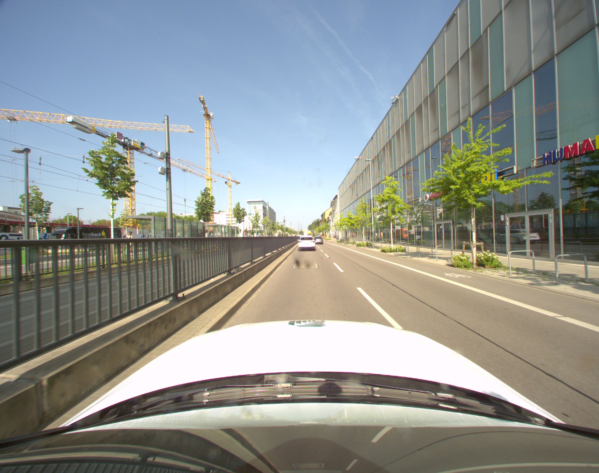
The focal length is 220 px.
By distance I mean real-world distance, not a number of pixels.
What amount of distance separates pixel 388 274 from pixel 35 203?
29986 mm

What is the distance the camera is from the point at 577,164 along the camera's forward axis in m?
11.6

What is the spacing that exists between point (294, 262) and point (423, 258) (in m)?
7.83

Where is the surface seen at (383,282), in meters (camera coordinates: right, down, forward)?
(2.58, 1.50, 7.24)

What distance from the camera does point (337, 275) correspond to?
8548mm

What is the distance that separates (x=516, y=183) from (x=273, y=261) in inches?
431

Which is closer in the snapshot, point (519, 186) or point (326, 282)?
point (326, 282)

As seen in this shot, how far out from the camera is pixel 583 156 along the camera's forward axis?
421 inches

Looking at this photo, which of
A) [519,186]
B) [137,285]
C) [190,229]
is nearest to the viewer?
[137,285]

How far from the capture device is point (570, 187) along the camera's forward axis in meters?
11.8

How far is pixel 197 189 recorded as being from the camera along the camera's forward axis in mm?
19598

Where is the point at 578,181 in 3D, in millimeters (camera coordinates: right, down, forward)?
(13990, -2714, 11395)

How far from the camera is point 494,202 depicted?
13.4 meters

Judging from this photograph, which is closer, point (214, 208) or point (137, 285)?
point (137, 285)

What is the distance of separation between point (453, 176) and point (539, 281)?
5477mm

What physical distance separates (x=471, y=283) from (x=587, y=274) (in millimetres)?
4177

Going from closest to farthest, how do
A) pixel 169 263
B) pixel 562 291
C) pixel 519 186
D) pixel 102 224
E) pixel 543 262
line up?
pixel 169 263, pixel 562 291, pixel 519 186, pixel 543 262, pixel 102 224

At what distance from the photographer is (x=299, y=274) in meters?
8.84

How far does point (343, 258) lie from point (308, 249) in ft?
32.4

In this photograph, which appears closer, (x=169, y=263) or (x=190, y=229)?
(x=169, y=263)

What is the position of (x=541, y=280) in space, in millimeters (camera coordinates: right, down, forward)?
(7407, 1389, 6974)

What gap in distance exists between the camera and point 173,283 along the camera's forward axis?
3.63 m

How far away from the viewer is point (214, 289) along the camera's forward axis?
15.3 feet
